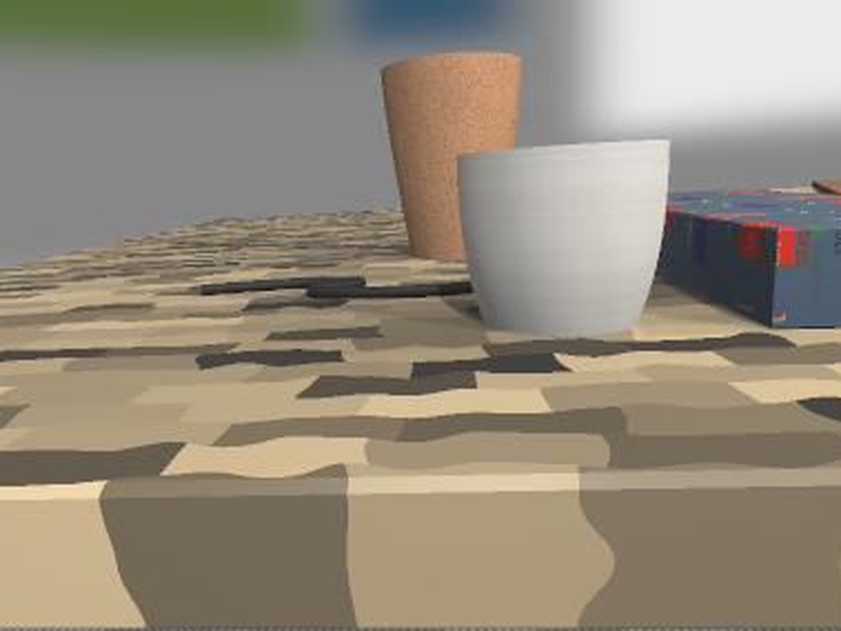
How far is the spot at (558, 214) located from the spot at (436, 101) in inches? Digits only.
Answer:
6.8
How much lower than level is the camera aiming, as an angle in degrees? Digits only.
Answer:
14
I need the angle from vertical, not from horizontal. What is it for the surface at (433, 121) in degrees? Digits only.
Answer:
6
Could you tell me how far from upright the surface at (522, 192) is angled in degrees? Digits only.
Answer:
1
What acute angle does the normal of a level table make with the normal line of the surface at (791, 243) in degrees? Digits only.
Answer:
89
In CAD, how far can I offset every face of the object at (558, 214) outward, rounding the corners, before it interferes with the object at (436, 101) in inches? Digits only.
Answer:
4.0
